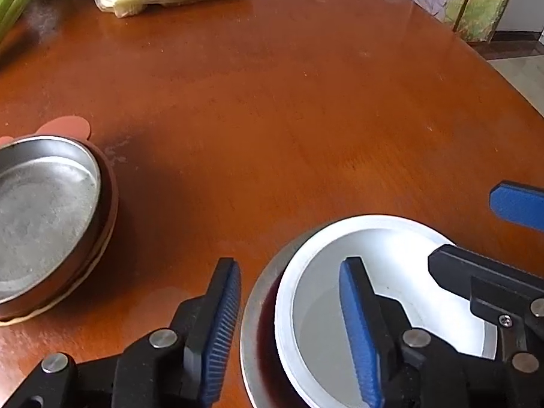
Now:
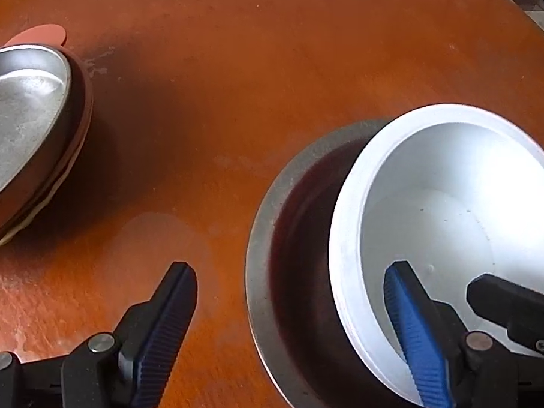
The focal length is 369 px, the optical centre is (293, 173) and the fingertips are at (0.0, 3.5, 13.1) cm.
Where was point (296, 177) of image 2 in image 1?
[284, 258]
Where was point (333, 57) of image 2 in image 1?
[320, 145]
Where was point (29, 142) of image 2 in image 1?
[65, 225]
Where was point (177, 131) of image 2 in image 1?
[186, 218]
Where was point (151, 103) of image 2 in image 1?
[164, 192]
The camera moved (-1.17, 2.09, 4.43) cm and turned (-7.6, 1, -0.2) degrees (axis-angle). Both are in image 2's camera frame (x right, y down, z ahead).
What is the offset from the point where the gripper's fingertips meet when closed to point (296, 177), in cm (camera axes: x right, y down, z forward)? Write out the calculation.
Match in image 1: (284, 258)
Lens distortion: too large to triangulate
Depth ≈ 13.7 cm
Right of the camera = (x - centre x) × depth / focal length = (296 - 293) × 13.7 / 369 = 0.1 cm
Down from the camera = (y - centre y) × depth / focal length = (177 - 173) × 13.7 / 369 = 0.1 cm
From the fingertips = (right, down, depth) - fingertips = (0.1, 0.1, 13.7) - (0.0, 3.5, 13.1) = (0.1, -3.4, 0.6) cm
Between the fingers? no
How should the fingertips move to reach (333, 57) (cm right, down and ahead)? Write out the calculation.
Match in image 1: (320, 145)
Lens distortion: too large to triangulate
Depth ≈ 24.8 cm
Right of the camera ≈ 2.8 cm
Down from the camera ≈ -8.1 cm
From the fingertips = (right, down, depth) - fingertips = (2.8, -8.1, 24.8) - (0.0, 3.5, 13.1) = (2.8, -11.6, 11.7) cm
Between the fingers? no
